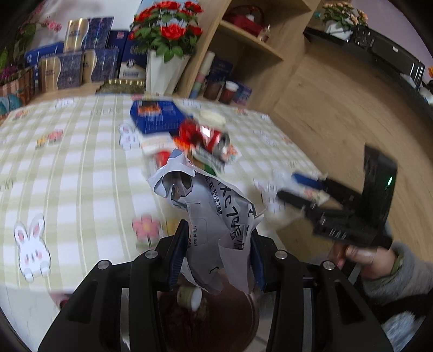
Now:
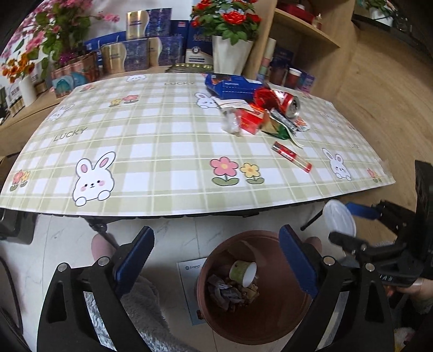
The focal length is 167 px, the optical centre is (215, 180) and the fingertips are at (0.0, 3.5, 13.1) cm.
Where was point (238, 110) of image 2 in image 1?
[159, 156]
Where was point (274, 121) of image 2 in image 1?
[198, 163]
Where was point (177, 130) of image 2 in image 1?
[98, 185]
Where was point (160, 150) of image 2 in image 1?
[83, 213]
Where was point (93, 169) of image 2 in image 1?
[28, 238]
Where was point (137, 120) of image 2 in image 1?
[60, 171]
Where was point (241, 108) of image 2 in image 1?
[163, 152]
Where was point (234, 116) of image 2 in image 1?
[155, 163]
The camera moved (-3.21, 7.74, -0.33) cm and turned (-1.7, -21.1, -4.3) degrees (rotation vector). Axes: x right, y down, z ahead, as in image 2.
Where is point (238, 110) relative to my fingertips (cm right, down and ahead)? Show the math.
Same point in image 1: (159, 156)
Lens distortion: too large to triangulate
Depth by eye ≈ 30.9 cm
Right of the camera ≈ 4.6 cm
Down from the camera ≈ -13.8 cm
Offset = (right, down, depth) − fingertips = (4.6, -13.8, 30.9) − (0.0, 3.5, 13.1) = (4.6, -17.3, 17.8) cm
Between the fingers? no
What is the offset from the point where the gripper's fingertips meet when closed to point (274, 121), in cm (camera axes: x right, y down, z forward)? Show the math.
Same point in image 1: (198, 163)
Lens distortion: too large to triangulate
Depth by eye ≈ 29.4 cm
Right of the camera ≈ 11.3 cm
Down from the camera ≈ -11.2 cm
Offset = (right, down, depth) − fingertips = (11.3, -11.2, 29.4) − (0.0, 3.5, 13.1) = (11.3, -14.7, 16.3) cm
Between the fingers? no
